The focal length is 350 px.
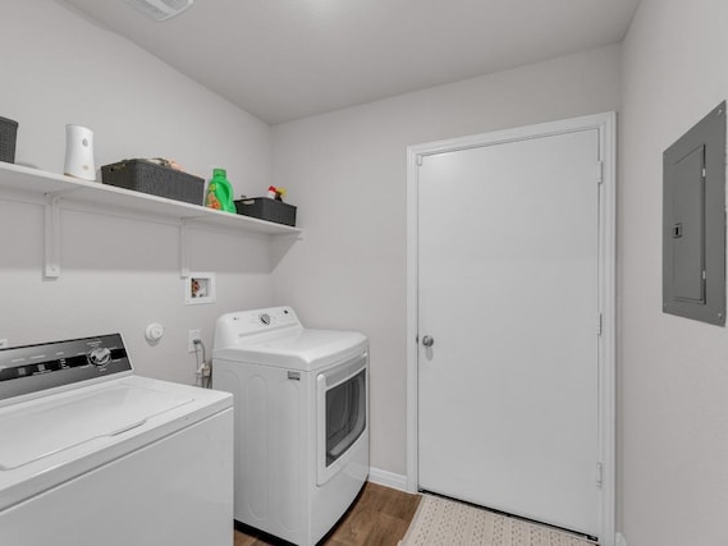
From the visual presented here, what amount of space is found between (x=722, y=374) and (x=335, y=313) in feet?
6.06

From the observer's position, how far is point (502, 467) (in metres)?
1.92

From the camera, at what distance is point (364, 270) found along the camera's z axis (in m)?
2.29

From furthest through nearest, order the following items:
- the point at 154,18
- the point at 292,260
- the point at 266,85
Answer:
the point at 292,260, the point at 266,85, the point at 154,18

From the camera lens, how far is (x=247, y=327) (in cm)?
194

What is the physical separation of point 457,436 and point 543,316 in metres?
0.84

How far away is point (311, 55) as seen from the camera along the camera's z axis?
1816 millimetres

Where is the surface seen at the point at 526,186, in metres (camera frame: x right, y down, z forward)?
(0.86, -0.46, 1.87)

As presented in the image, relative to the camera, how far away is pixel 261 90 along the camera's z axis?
214 cm

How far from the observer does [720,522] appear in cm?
81

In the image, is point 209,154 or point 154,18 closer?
point 154,18

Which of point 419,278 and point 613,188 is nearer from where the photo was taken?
point 613,188

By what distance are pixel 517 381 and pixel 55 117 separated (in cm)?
245

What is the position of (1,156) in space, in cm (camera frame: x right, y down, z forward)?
(-114, -37, 110)

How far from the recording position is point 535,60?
1847 mm

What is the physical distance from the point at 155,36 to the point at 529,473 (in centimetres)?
288

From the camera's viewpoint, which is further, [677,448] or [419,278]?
[419,278]

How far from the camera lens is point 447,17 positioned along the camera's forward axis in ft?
5.09

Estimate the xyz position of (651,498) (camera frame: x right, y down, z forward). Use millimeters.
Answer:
(1041, 816, 1281)

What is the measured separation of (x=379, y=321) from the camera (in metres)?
2.24

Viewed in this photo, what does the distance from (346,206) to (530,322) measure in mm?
1313

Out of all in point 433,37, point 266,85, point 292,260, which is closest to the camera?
point 433,37

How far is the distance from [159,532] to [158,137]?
5.69 ft
